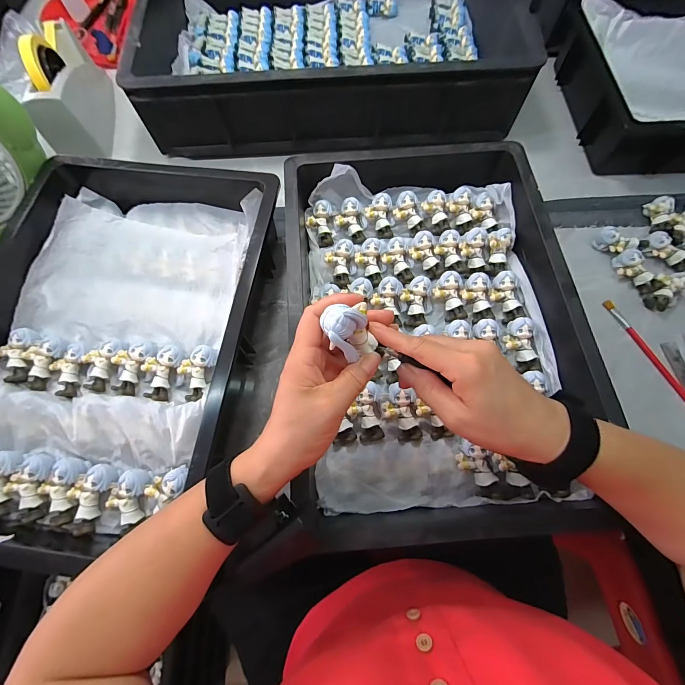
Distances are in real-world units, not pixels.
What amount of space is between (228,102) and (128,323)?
34.2cm

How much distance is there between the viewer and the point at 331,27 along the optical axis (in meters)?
0.623

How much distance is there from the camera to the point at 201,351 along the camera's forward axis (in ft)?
1.222

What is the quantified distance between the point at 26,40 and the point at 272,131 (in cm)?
35.3

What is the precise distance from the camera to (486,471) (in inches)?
13.01

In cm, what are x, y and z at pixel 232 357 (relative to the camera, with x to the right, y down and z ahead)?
(-11.1, 1.6, 33.5)

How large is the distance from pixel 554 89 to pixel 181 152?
2.157ft

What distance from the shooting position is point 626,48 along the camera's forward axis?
565 mm

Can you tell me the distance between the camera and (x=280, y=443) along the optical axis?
224mm

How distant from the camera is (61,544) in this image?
0.326m

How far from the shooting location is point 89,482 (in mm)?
333

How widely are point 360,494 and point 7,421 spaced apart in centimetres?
39.2

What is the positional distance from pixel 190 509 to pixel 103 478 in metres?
0.175

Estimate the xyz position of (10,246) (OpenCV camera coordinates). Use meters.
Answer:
(-0.399, -0.116, 0.398)

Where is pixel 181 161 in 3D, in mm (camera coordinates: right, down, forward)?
(-271, -305, 558)

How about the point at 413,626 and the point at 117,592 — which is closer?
the point at 117,592

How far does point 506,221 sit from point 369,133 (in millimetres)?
264

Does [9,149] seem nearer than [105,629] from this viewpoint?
No

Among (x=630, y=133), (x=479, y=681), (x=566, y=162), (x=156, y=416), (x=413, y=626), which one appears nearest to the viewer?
(x=479, y=681)

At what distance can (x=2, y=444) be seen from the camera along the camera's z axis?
366 mm

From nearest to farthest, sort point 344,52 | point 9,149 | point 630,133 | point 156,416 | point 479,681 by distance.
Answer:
point 479,681 < point 156,416 < point 9,149 < point 630,133 < point 344,52

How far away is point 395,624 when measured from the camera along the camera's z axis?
0.261 m

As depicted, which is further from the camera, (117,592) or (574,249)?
(574,249)
